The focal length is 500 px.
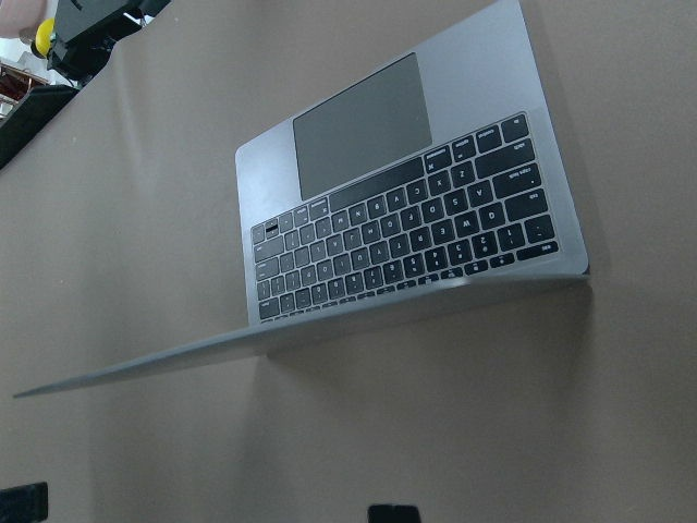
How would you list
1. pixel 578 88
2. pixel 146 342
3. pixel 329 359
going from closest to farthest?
pixel 578 88
pixel 329 359
pixel 146 342

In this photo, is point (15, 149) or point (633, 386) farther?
point (15, 149)

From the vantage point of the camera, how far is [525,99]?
1.143 ft

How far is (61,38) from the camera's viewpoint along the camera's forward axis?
0.78 m

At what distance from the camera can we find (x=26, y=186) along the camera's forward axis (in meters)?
0.87

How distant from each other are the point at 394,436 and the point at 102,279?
0.48 m

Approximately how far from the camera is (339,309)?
25.7 cm

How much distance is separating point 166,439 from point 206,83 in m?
0.41

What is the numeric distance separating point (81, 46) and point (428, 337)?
0.75m

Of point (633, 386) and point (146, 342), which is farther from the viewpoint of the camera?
point (146, 342)

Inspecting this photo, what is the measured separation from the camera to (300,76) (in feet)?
1.63

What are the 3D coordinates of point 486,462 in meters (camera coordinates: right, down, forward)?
(0.092, 0.137, 0.340)

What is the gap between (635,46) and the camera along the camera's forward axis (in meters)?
0.32

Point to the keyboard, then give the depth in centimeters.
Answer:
(415,241), 38.4 centimeters

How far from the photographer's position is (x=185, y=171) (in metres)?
0.59

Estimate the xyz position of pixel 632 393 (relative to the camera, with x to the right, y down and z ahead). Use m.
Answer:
(0.166, 0.079, 0.295)

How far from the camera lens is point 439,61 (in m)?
0.39

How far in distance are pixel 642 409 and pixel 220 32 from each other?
0.56 metres
